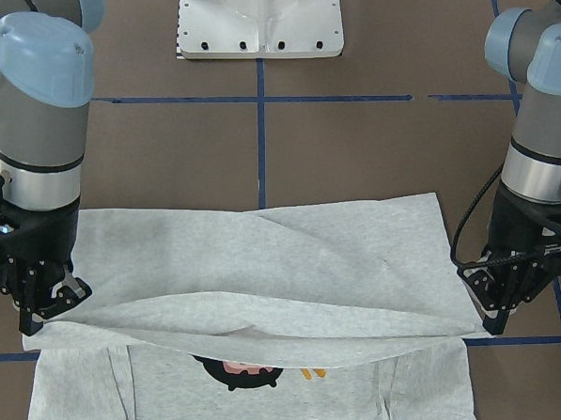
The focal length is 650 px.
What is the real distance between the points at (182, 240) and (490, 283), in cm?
40.9
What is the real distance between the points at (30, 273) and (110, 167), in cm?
33.4
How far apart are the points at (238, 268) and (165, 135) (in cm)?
25.3
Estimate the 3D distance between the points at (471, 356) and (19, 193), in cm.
56.4
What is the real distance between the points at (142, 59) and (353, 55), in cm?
33.5
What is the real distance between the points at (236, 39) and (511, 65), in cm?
47.2
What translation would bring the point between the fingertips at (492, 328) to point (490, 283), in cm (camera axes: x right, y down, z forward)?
-1.3, -5.3, -3.7
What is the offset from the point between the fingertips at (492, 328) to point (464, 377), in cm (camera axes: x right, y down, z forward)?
-1.9, 6.7, 5.9
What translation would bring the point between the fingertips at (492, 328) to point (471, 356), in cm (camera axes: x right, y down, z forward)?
-0.5, 4.4, 8.1
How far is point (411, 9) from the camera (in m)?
1.09
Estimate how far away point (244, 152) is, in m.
0.96
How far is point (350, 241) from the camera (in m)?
0.90
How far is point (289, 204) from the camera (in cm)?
91.5
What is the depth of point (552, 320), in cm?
87.4
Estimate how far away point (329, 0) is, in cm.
107.1
